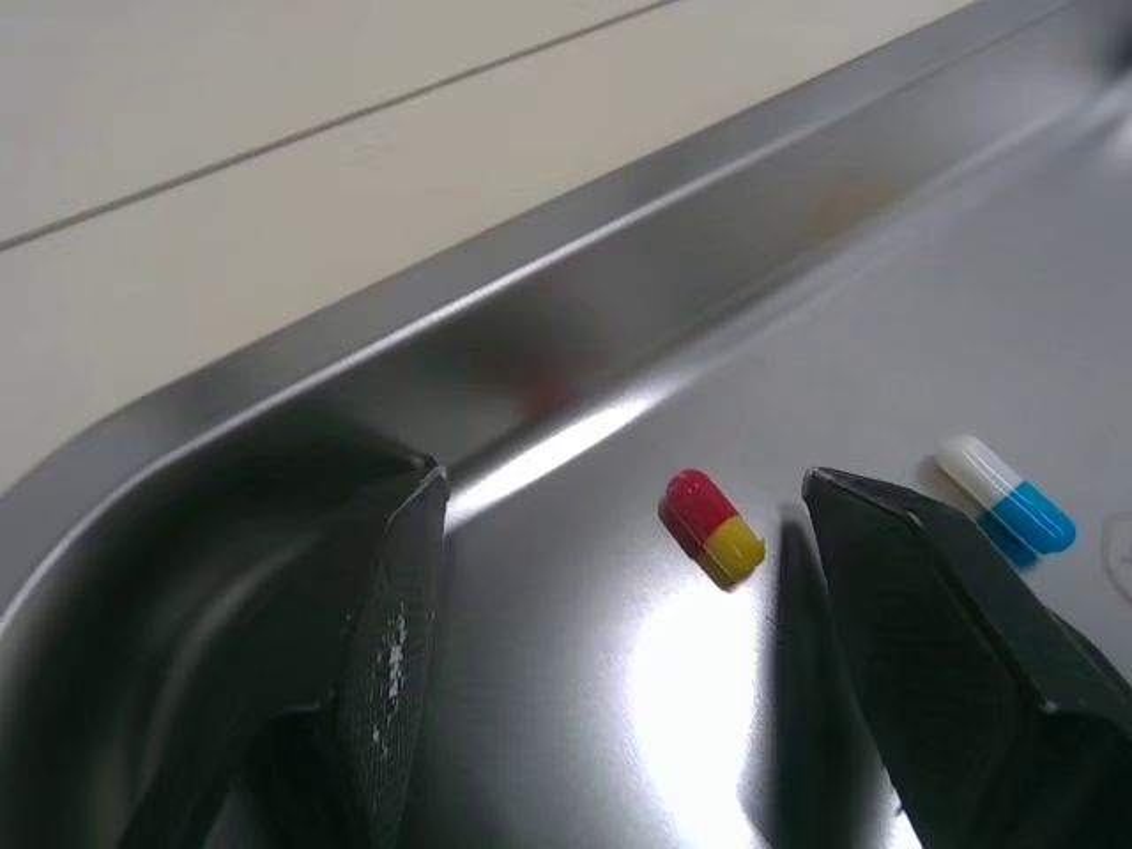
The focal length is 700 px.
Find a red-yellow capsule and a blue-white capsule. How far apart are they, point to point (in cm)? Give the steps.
Red-yellow capsule: at (711, 527), depth ≈ 10.8 cm
Blue-white capsule: at (1007, 497), depth ≈ 11.2 cm
Difference in the image plane ≈ 4.9 cm
Depth difference = 11.2 − 10.8 = 0.4 cm
Distance = √(difference in the image plane² + depth difference²) = √(4.9² + 0.4²) = 4.9 cm
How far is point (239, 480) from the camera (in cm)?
8.1
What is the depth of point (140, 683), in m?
0.08
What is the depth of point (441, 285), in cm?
9.4
